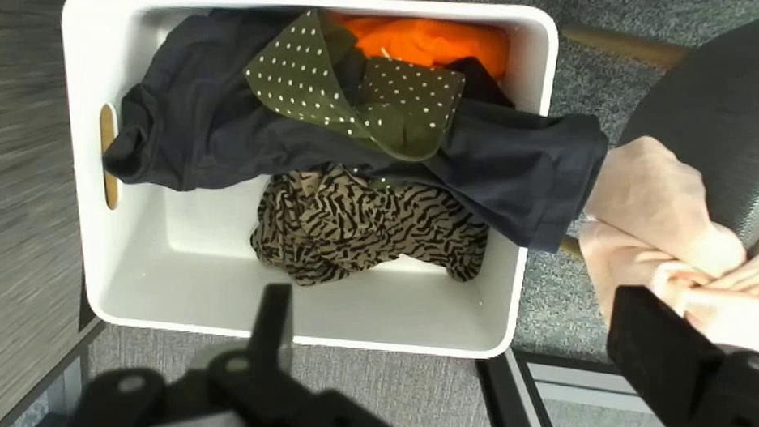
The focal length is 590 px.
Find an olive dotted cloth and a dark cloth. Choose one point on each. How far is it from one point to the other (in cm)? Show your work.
Olive dotted cloth: pixel (398, 112), depth ≈ 46.7 cm
Dark cloth: pixel (518, 160), depth ≈ 46.4 cm
Difference in the image plane ≈ 10.0 cm
Depth difference = 46.7 − 46.4 = 0.3 cm
Distance = √(difference in the image plane² + depth difference²) = √(10.0² + 0.3²) = 10.0 cm
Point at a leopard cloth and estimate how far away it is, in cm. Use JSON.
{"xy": [341, 225], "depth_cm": 58.9}
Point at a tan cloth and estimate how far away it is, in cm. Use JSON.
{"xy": [654, 245], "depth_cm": 51.1}
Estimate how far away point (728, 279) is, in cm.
47.3
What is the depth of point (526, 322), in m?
1.368
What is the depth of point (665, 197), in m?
0.520
